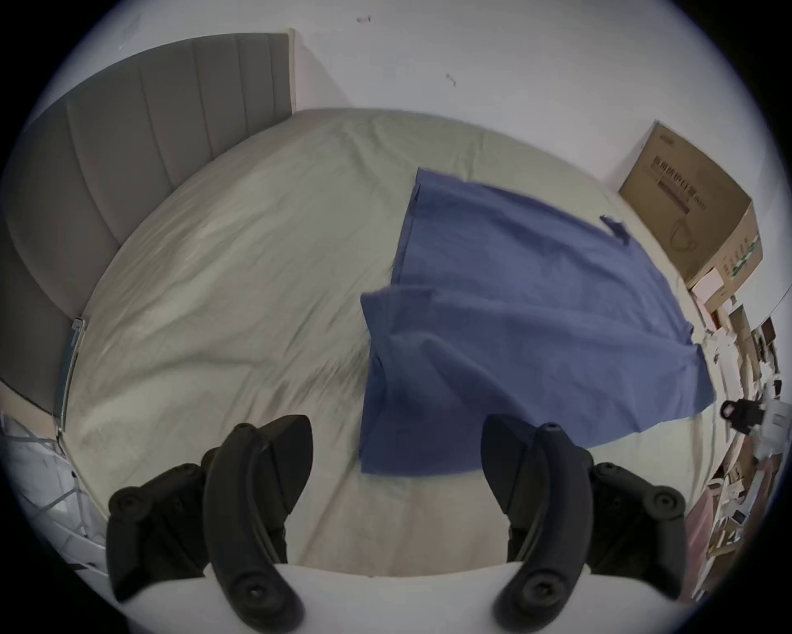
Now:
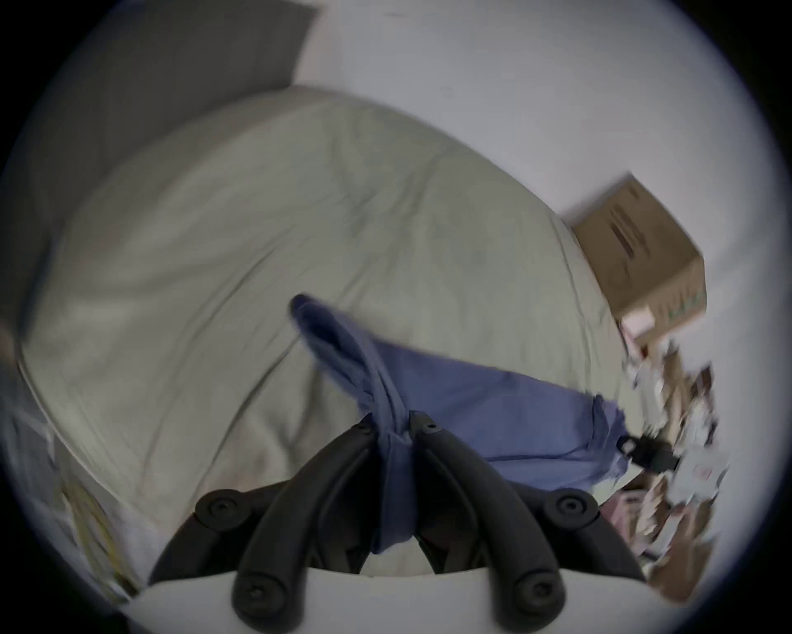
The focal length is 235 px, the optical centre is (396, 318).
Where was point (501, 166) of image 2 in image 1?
[533, 144]
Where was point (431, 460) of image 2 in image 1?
on the gripper
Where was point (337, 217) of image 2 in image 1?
[388, 239]
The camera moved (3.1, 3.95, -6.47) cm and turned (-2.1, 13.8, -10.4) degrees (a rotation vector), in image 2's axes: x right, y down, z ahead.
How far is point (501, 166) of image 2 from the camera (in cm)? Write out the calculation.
In image 1: (533, 144)
Lens distortion: too large to triangulate
Depth ≈ 83.5 cm
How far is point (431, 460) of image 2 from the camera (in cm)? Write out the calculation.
In image 1: it moves with the camera, so can't triangulate
Depth ≈ 7.1 cm
